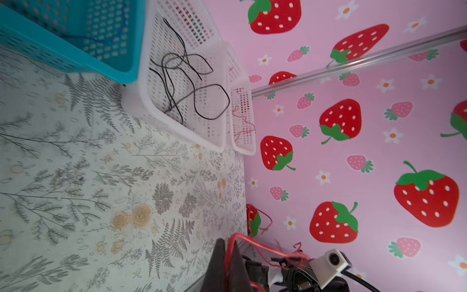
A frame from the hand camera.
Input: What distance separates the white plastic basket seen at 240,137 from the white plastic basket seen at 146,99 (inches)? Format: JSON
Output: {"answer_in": 21.3}
